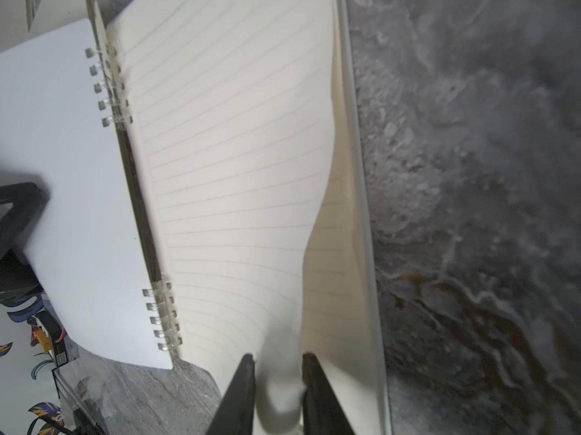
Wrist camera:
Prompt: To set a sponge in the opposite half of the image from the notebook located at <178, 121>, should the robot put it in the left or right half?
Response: right

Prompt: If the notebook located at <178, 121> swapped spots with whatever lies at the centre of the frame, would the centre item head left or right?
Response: left

